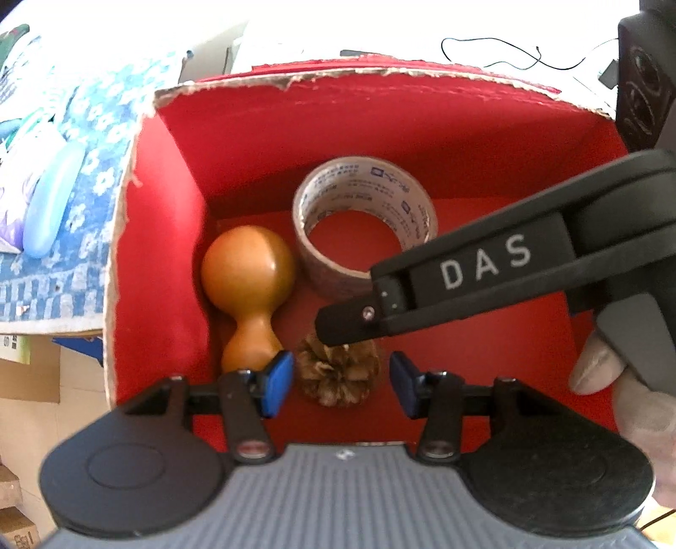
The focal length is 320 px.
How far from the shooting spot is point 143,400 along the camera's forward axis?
2.88 inches

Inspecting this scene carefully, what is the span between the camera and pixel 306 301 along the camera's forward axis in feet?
0.676

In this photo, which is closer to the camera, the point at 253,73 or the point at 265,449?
the point at 265,449

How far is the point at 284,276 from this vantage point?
0.172 meters

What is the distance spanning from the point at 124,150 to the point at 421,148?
0.308 m

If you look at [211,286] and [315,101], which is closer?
[315,101]

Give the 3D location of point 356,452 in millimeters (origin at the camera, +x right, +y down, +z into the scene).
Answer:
(2, 36, 60)

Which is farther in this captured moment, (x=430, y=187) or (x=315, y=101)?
(x=430, y=187)

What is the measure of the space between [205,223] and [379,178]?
117 mm

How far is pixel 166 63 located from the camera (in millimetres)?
307

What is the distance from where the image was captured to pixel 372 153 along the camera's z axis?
0.600 feet

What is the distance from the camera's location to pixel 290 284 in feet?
0.586

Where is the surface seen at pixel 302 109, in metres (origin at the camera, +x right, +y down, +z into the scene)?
(-0.023, -0.084, 0.137)

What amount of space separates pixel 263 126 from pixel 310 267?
0.083 metres

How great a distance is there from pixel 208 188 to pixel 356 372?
5.70 inches

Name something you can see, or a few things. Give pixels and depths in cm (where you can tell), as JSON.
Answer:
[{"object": "black speaker", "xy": [642, 85]}, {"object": "brown pine cone", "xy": [338, 376], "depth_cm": 15.8}, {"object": "blue patterned cloth", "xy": [64, 237]}, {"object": "red box", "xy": [178, 237], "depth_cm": 14.0}, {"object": "tape roll", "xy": [363, 220], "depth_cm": 23.3}, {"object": "orange gourd", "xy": [247, 287], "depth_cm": 16.0}]

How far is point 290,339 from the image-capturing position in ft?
0.647

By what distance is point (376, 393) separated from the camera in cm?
19.3
